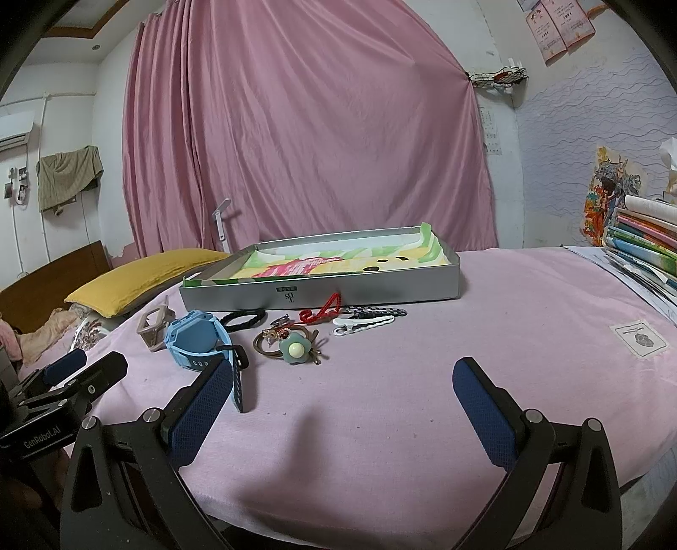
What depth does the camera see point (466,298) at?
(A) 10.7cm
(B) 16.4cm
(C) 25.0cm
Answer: (C)
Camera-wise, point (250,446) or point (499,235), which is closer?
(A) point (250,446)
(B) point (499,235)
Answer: (A)
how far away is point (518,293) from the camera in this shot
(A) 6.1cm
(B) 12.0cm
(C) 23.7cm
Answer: (C)
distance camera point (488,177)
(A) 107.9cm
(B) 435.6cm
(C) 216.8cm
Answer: (A)
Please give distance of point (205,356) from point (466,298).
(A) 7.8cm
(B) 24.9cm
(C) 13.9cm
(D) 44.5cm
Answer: (B)
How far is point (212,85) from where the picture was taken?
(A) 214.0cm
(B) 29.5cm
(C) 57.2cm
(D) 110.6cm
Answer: (D)
